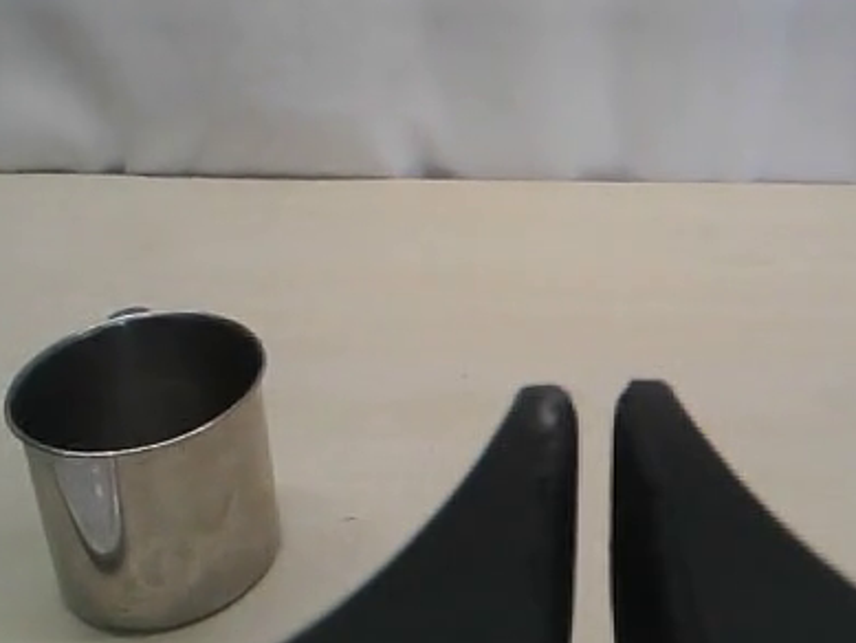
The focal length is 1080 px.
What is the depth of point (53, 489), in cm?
34.8
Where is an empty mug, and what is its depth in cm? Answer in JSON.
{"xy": [150, 467], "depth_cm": 35.0}
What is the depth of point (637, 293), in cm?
59.7
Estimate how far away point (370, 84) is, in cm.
69.9
